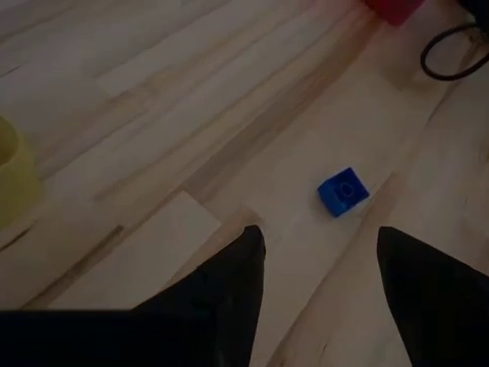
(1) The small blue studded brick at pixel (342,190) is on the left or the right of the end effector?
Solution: Right.
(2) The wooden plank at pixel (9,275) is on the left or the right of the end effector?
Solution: Left.
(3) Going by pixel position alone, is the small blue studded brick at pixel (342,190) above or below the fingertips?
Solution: Above.
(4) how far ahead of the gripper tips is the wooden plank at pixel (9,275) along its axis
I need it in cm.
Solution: 7.7 centimetres.
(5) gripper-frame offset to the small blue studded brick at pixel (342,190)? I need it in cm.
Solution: Right 3.3 centimetres, down 4.8 centimetres, forward 18.0 centimetres.
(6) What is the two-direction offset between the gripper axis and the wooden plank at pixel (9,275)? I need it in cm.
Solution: Left 19.0 centimetres, down 6.8 centimetres.
